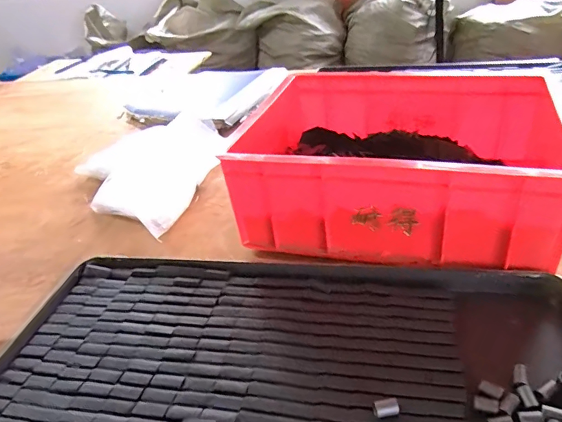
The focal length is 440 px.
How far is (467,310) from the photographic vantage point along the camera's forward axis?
1.497 ft

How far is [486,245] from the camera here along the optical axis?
484mm

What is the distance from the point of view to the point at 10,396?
462 millimetres

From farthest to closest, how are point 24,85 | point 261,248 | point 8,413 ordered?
point 24,85, point 261,248, point 8,413

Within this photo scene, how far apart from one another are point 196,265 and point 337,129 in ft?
1.08

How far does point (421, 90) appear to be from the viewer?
0.67 m

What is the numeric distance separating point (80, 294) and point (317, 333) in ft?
1.00

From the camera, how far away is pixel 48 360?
492 millimetres

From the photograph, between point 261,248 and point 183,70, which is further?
point 183,70

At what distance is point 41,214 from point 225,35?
6.343 feet

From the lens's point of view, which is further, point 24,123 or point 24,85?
point 24,85

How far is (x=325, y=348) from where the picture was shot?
449 millimetres

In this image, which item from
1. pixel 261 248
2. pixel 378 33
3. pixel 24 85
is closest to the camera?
pixel 261 248

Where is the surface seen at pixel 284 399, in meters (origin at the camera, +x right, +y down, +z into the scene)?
(0.003, 0.174, 0.411)

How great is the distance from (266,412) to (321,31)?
2.19 m

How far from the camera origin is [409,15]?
213.0 cm

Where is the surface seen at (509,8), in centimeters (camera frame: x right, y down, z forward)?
(115.0, -102.2, 216.1)

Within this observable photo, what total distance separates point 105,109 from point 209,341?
0.82 metres

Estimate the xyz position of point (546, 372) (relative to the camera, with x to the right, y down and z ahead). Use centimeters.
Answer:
(24.5, 14.9, 39.3)

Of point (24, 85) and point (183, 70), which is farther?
point (183, 70)

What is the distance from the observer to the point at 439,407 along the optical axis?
37.7 cm

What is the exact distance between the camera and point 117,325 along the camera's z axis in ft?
1.69

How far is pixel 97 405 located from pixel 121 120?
788mm
